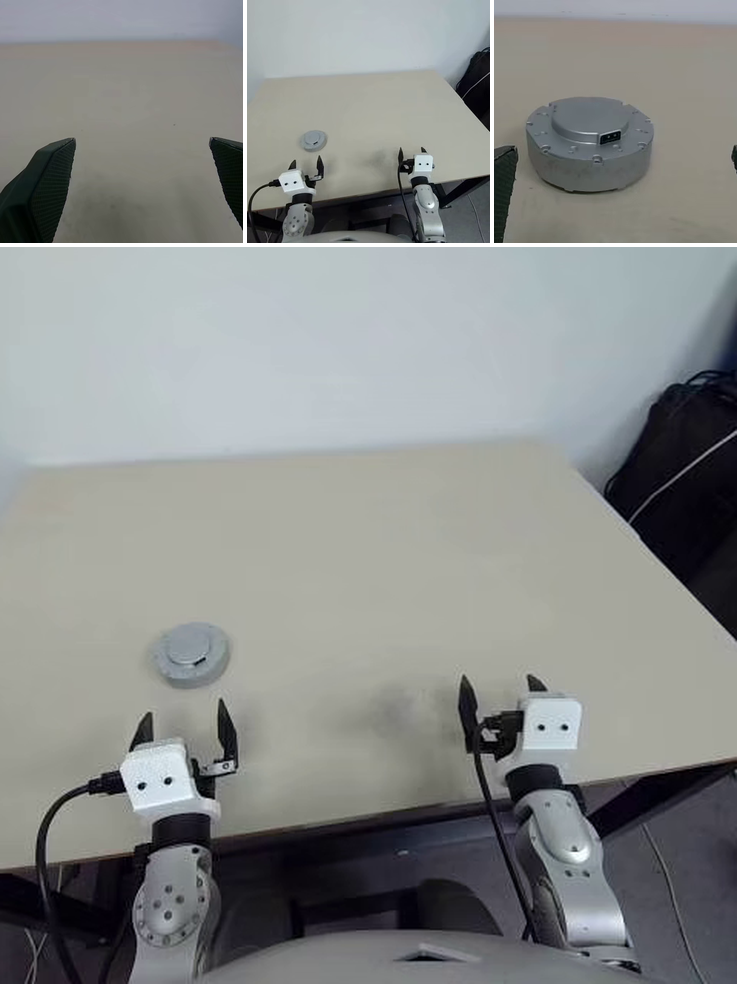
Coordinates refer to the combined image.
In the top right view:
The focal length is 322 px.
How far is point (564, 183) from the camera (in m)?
0.210
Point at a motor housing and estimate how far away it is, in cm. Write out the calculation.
Pixel: (590, 143)
Edges: (527, 144), (652, 144)
Apparent size = 652 - 527 = 125 px
Real size ≈ 8.4 cm
Distance = focal length · real size / apparent size = 322 · 8.4 / 125 = 21.6 cm
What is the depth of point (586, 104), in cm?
24.4
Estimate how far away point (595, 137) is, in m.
0.208
